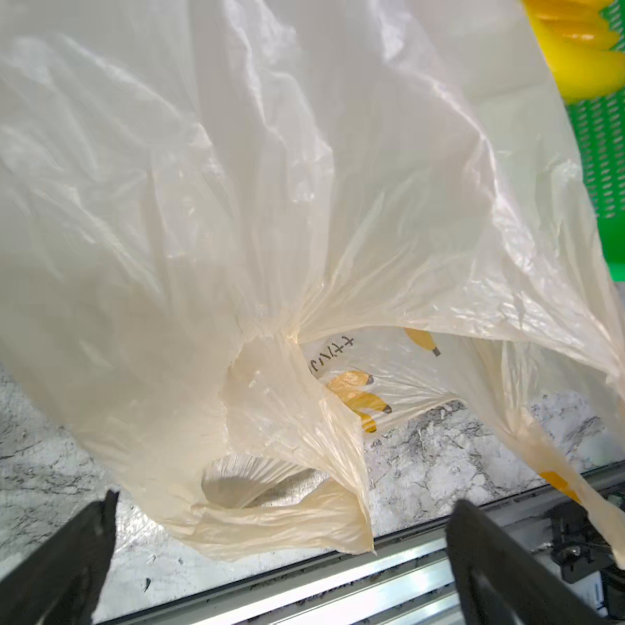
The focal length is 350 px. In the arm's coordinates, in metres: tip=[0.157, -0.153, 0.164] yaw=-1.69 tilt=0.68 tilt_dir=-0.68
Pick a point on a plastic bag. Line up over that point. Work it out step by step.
Plastic bag: pixel (195, 187)
Going straight down, the gripper lands at: (194, 430)
Gap right in the picture ≈ -0.019 m
Gap up in the picture ≈ 0.093 m
Picture right, in the arm's axes = (cos(yaw), sin(yaw)) = (cos(-1.69), sin(-1.69)) = (-0.119, -0.993)
Picture up, in the arm's axes = (-sin(yaw), cos(yaw)) = (0.993, -0.119)
Move = gap right · picture right + gap up · picture up = -0.019 · (-0.119, -0.993) + 0.093 · (0.993, -0.119) = (0.095, 0.008) m
New position = tip + move = (0.157, -0.153) + (0.095, 0.008) = (0.252, -0.145) m
Distance to move = √(0.095² + 0.008²) = 0.095 m
Lined up before the move (within 0.02 m)? 0.095 ≥ 0.02, so no
